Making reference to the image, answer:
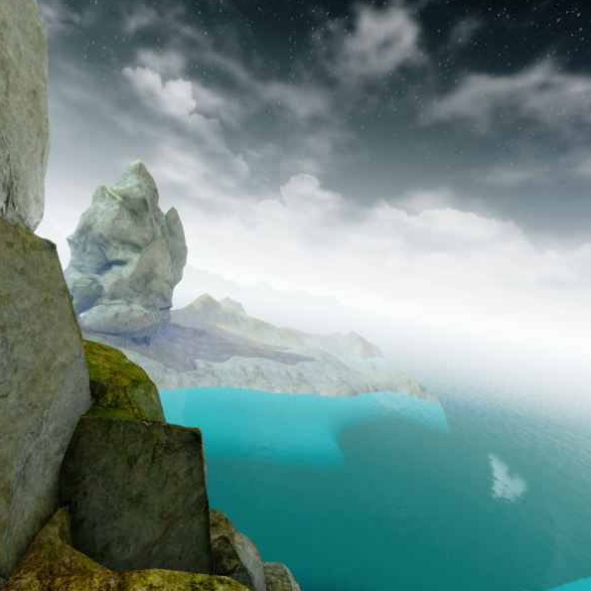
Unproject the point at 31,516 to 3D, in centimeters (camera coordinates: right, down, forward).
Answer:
(-526, 438, 642)

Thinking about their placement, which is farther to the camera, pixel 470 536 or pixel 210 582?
pixel 470 536

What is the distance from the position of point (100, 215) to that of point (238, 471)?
146 feet

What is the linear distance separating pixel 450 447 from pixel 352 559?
29.8m

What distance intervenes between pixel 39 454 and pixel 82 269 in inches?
2046

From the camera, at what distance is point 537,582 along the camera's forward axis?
3371 centimetres

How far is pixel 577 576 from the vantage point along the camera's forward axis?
3569cm

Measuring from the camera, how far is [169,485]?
887 cm

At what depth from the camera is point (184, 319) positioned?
72831mm

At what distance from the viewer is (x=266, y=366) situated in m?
53.3

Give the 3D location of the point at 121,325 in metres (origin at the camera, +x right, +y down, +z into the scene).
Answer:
(-23.92, 4.05, 43.83)

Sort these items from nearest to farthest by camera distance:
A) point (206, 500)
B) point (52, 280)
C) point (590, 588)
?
point (52, 280)
point (206, 500)
point (590, 588)

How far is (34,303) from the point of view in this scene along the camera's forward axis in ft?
23.3

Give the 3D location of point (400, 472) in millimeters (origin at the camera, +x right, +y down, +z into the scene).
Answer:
(16590, 27817, 50624)

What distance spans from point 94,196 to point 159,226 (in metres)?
10.9

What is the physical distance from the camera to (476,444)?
69617 millimetres

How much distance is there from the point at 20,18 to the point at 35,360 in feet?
38.7

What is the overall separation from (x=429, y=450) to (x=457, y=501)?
9380 mm

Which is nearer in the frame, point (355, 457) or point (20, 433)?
point (20, 433)

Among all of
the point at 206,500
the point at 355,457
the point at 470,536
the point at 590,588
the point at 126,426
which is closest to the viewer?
the point at 126,426

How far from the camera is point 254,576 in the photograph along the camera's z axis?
11969mm

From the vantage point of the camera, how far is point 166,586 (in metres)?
5.99
